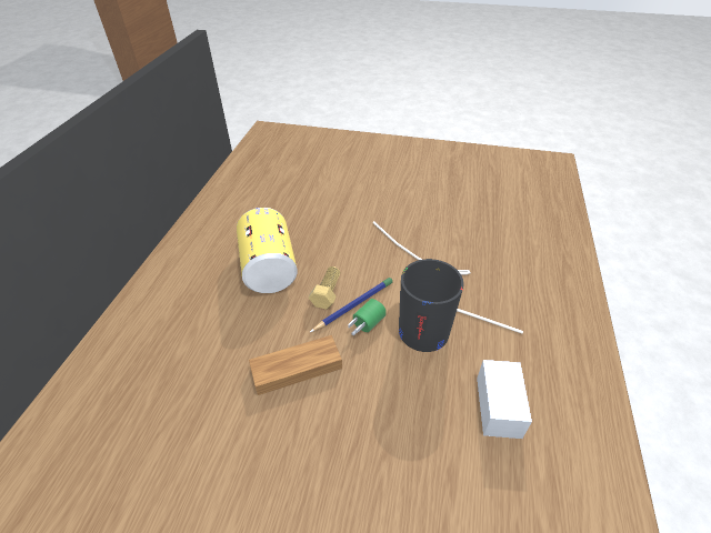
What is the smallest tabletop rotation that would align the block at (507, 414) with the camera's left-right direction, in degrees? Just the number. 85
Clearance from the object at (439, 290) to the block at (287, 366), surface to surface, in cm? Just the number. 8.5
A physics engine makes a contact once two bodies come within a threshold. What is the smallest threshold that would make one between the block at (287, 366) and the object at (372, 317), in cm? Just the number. 2.5
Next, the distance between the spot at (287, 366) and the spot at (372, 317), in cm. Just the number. 12.4
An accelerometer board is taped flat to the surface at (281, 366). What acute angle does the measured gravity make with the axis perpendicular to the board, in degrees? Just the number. 0
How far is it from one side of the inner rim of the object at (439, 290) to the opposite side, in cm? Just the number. 6.6
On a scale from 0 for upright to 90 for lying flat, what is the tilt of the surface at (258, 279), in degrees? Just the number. 0
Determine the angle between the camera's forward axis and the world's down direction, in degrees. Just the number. 46
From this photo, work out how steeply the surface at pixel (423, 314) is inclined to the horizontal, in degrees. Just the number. 88
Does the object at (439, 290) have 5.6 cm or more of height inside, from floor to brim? Yes
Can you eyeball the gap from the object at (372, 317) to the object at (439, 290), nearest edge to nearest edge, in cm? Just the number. 1.9
